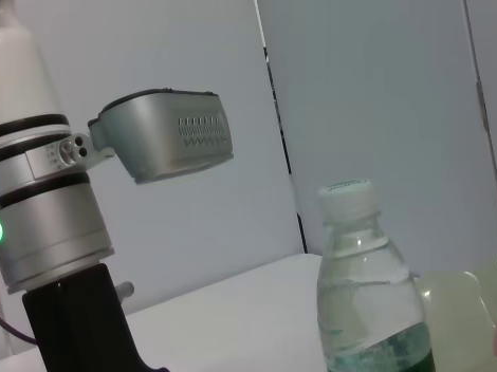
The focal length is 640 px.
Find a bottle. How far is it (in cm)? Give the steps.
Location: (370, 305)
Opposite edges: (317, 288), (409, 273)
Size in pixels = √((409 − 317)² + (288 − 273)²) = 93 px
Real size ≈ 5.2 cm
Depth = focal length × real size / size in pixels = 640 × 5.2 / 93 = 35.8 cm
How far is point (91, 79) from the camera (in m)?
0.816
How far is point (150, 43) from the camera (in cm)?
85.4
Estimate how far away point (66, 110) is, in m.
0.802
